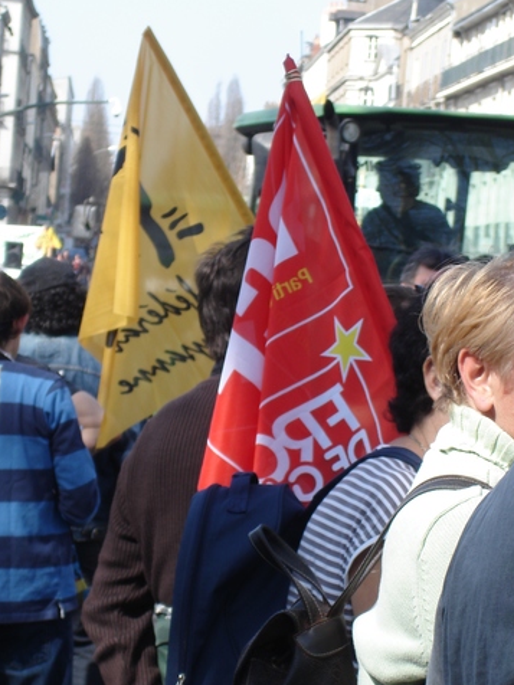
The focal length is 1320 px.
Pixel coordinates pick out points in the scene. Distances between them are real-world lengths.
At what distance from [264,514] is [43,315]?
9.58 feet

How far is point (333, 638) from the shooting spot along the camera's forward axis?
88.7 inches

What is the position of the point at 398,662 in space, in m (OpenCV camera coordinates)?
(0.20, 0.46, 1.89)

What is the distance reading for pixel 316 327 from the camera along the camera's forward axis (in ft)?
10.4

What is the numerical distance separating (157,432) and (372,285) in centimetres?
64

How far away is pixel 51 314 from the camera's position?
536 cm

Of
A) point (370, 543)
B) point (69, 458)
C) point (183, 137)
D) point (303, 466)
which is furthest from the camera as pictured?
point (183, 137)

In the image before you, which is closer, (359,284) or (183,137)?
(359,284)

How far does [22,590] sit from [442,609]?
2.71 m

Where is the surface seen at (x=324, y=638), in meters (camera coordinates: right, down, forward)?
(0.11, 0.50, 2.24)

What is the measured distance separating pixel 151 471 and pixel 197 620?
0.62 m

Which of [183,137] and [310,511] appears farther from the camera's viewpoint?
[183,137]

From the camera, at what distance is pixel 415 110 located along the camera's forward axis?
722cm

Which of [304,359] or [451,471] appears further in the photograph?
[304,359]

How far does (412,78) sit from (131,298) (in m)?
71.7

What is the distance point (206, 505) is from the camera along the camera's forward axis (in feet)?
8.65

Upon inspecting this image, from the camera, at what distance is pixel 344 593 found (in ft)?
7.25

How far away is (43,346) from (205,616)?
9.54 feet

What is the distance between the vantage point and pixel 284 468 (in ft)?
10.0

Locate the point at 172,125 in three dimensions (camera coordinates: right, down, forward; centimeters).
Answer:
(-32, -81, 493)

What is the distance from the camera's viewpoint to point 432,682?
1.56m

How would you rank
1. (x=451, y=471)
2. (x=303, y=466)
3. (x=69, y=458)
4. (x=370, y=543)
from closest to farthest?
(x=451, y=471)
(x=370, y=543)
(x=303, y=466)
(x=69, y=458)

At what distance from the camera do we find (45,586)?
4.02 m
